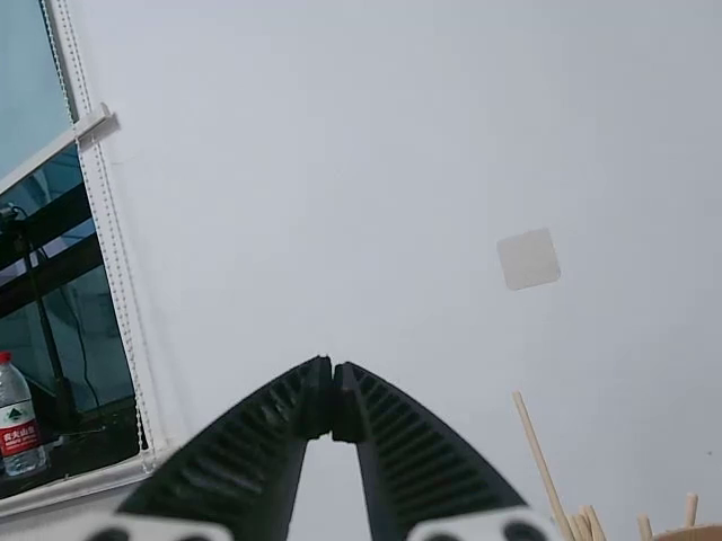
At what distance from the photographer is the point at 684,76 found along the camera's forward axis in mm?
482

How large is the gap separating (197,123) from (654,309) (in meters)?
0.617

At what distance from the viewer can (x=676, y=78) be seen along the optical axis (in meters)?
0.485

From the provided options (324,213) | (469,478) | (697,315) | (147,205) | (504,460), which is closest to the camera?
(469,478)

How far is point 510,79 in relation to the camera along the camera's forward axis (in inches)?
21.47

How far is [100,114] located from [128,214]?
0.531 feet

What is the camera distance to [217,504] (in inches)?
3.22

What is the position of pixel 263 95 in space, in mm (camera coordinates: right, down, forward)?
(-145, -233, 676)

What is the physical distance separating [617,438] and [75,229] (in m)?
1.151

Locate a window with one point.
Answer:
(45,283)

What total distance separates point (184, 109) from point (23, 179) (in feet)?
1.371

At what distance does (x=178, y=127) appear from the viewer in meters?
0.733

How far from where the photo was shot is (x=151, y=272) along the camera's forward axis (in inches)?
29.60

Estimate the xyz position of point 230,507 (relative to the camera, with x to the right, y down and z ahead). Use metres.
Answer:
(-0.023, 0.038, 0.082)

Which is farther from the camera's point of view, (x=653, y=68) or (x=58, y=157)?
(x=58, y=157)

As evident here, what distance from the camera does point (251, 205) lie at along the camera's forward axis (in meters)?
0.681

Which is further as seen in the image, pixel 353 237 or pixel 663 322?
pixel 353 237

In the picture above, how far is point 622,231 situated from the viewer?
505 millimetres
